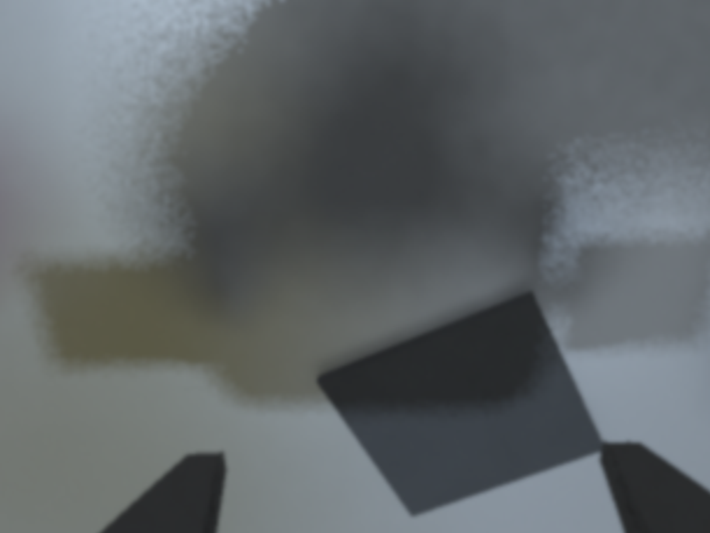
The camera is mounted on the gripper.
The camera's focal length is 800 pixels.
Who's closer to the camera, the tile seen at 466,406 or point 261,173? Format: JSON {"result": "point 261,173"}
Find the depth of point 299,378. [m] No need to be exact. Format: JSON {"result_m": 0.17}
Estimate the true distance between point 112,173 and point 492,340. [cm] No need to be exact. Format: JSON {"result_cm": 8}
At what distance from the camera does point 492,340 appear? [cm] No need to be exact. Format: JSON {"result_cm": 17}
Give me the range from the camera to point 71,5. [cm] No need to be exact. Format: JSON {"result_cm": 13}
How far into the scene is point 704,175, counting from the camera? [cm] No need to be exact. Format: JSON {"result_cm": 15}
